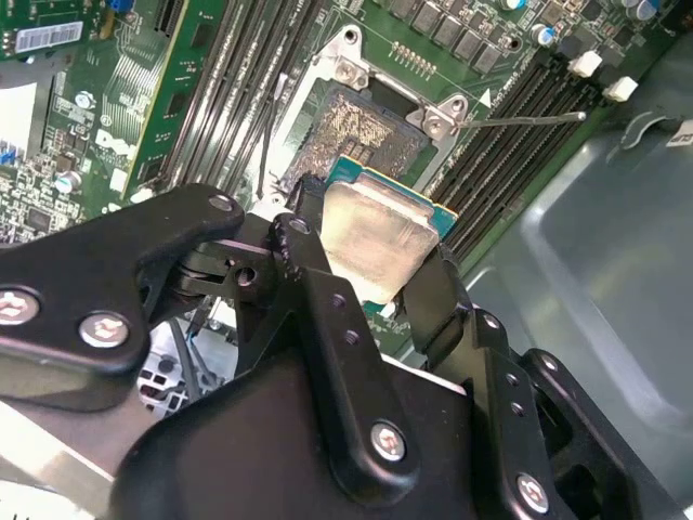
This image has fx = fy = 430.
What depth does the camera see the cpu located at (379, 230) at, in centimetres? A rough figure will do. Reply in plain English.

From where the picture was taken, the cpu located at (379, 230) is about 14 centimetres away.

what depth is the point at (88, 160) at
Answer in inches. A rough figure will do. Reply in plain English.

Relative to the camera, the point at (88, 160) sits at a depth of 8 inches.

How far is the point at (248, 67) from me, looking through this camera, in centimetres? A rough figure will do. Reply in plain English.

Along the camera's viewing axis, the point at (248, 67) is 18 centimetres out.

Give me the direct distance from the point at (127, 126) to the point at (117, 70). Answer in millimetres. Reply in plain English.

distance from the point at (127, 126) to the point at (117, 70) is roughly 25 millimetres

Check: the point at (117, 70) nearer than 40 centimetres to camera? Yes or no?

yes

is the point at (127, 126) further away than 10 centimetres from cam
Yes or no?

yes

